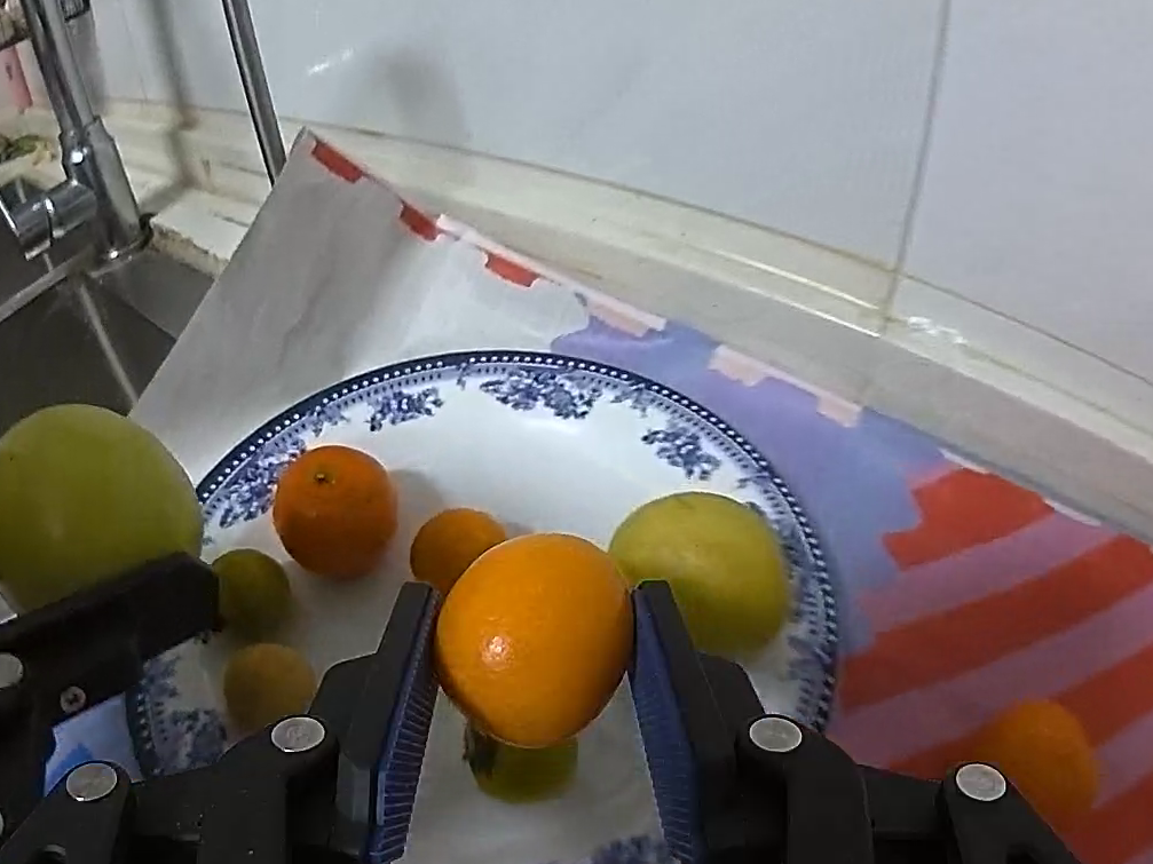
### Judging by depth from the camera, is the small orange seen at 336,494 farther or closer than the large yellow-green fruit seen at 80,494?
farther

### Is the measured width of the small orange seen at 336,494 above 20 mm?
Yes

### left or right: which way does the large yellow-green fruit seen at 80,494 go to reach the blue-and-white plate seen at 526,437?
right

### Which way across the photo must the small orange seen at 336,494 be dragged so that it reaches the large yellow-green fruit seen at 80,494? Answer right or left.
left

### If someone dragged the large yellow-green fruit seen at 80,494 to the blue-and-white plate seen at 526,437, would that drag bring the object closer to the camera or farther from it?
farther

